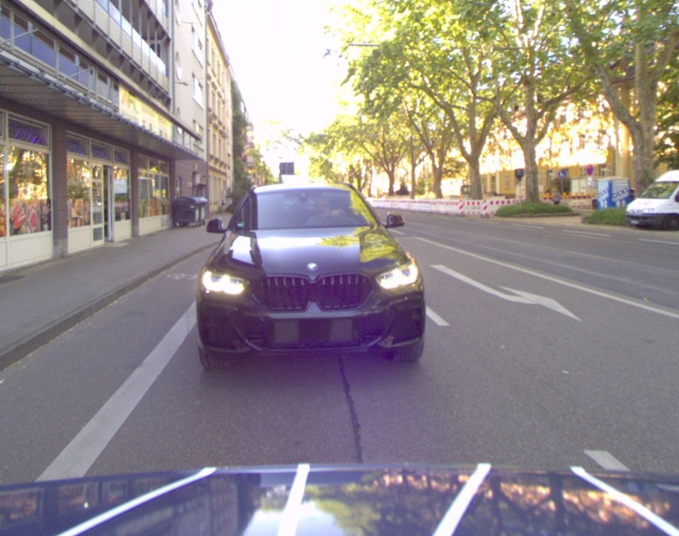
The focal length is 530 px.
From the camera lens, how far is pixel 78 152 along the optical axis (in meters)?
13.1

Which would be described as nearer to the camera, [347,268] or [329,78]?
[347,268]

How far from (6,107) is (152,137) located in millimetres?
5134

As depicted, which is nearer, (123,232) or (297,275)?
(297,275)

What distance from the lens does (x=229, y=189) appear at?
4930 cm

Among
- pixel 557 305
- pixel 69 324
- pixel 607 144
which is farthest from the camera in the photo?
pixel 607 144

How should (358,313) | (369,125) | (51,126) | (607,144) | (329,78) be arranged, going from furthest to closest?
(329,78) > (369,125) > (607,144) > (51,126) > (358,313)

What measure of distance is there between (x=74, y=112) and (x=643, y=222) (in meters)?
20.7

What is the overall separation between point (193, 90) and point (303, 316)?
92.8 feet

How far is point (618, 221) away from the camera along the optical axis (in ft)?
78.9

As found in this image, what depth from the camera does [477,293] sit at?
8.99m

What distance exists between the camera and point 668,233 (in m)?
20.9

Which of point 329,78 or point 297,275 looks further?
point 329,78

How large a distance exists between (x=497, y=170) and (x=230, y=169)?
117 feet

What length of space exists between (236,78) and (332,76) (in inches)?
917

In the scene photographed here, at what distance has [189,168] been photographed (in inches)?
1108

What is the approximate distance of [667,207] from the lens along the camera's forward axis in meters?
20.9

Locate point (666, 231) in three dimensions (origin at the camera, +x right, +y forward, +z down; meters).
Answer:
(12.67, 21.81, -1.56)

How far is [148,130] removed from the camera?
47.0ft

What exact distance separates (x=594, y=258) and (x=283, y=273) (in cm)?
1085

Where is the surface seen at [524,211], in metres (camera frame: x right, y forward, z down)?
(11.38, 34.05, -3.70)

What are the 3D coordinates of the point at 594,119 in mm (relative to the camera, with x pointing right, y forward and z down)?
(22175, 47295, -13269)

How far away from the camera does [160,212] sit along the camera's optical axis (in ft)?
71.5
